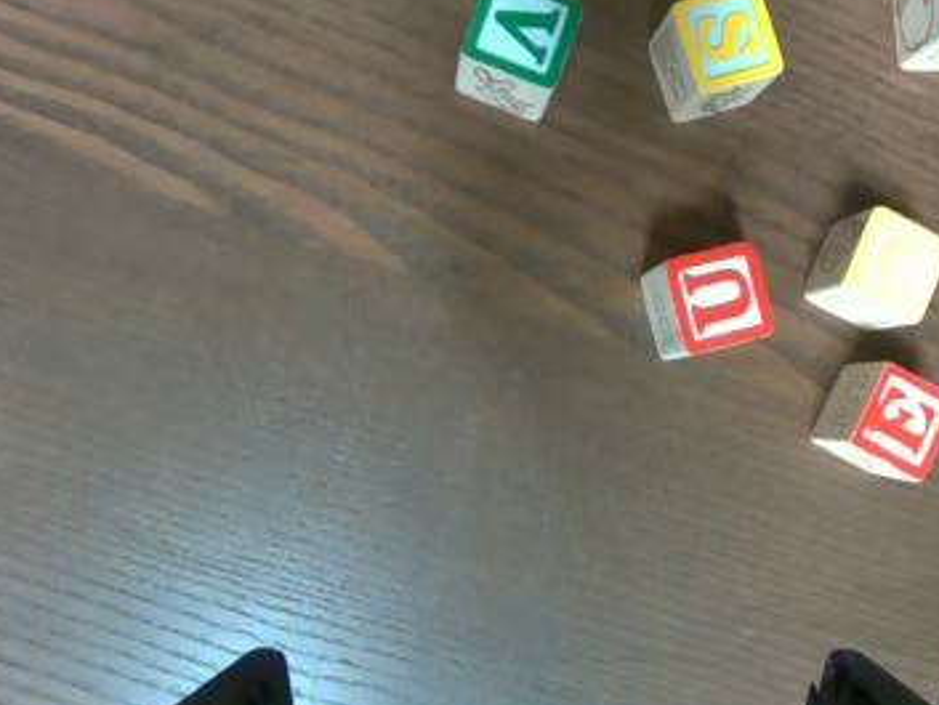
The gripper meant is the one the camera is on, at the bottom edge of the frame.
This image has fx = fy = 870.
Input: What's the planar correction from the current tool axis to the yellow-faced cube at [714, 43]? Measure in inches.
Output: right: 2.1in, up: 2.1in
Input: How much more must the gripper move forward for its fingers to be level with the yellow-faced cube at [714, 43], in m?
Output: approx. 0.218m
